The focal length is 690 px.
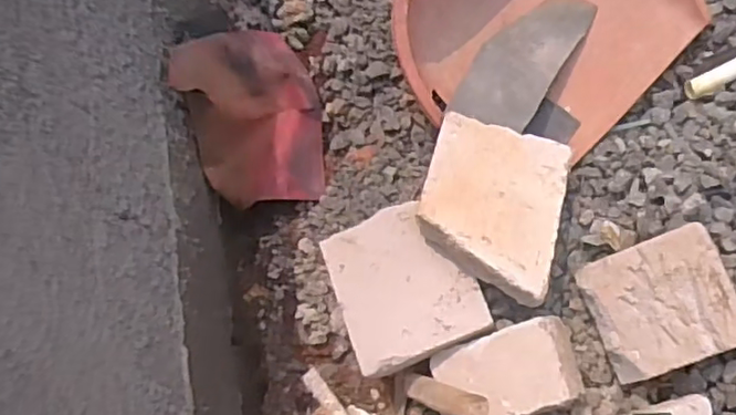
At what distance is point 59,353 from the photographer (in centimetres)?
79.7

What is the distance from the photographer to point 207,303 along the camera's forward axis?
1157 millimetres

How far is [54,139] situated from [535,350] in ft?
2.075

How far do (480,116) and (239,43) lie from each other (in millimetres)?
391

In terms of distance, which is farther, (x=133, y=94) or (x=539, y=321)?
(x=133, y=94)

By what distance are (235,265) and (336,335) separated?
287mm

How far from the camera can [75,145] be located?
2.966ft

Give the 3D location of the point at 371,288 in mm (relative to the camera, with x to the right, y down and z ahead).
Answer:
(11, 113, 978)

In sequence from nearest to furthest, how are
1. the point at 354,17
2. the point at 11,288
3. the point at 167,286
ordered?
the point at 11,288, the point at 167,286, the point at 354,17

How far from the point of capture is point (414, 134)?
1113 millimetres

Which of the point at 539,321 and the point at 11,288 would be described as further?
the point at 539,321

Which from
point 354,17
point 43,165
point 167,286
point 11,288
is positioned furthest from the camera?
point 354,17

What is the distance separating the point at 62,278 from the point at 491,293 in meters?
0.539

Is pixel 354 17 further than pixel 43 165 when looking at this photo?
Yes

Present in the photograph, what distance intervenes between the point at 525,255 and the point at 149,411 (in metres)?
0.514

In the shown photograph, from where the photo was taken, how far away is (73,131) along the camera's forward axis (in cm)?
91.0

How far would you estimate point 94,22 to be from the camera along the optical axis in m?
1.001

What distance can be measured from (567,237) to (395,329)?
28.4cm

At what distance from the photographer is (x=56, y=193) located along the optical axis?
0.854 metres

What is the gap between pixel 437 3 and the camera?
1055mm

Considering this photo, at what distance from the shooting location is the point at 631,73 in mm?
981

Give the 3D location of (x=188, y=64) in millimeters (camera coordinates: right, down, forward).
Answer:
(-264, -218, 1121)

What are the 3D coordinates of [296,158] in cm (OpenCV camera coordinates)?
(-10.7, -7.9, 115.6)
